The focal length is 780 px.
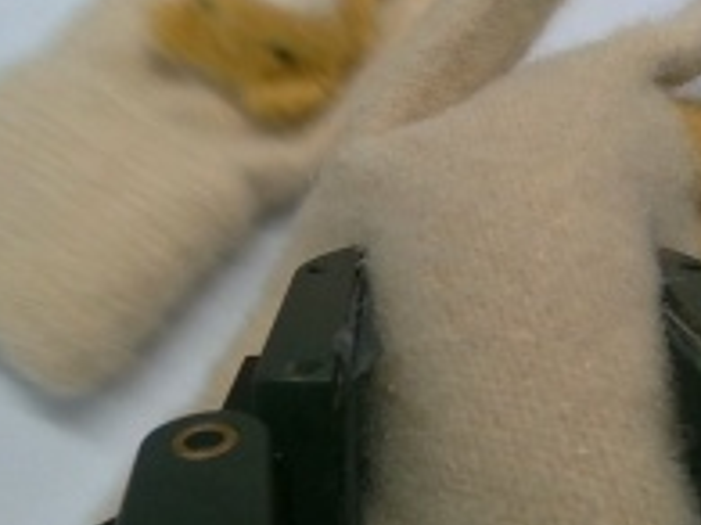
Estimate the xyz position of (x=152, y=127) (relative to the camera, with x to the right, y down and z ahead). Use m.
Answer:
(-0.039, -0.027, 0.160)

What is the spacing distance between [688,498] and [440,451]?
2.4 centimetres

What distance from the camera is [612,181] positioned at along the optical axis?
0.303 feet

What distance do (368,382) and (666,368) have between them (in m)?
0.032

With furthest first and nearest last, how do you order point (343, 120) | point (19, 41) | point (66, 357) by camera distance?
point (19, 41)
point (343, 120)
point (66, 357)

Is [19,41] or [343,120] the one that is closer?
[343,120]

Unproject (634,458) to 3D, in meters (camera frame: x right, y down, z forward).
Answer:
(0.027, 0.019, 0.073)

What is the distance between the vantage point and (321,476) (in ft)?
0.239

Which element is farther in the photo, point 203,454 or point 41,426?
point 41,426

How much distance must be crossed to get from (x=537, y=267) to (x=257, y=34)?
9.4 centimetres

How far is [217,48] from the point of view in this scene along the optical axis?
0.162 m

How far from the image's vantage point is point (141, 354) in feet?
0.507

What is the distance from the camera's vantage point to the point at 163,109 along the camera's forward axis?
16.3 cm

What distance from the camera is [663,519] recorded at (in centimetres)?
7.0

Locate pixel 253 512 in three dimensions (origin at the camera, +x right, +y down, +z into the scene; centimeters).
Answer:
(-0.7, 1.9, 6.2)

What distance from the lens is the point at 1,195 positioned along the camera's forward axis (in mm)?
152

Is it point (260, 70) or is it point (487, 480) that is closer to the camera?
point (487, 480)

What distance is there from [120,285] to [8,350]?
21 mm

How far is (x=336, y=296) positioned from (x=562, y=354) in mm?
26

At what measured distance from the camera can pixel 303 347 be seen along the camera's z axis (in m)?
0.079

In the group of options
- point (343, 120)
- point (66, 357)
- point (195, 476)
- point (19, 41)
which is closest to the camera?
point (195, 476)

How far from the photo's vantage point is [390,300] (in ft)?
0.291
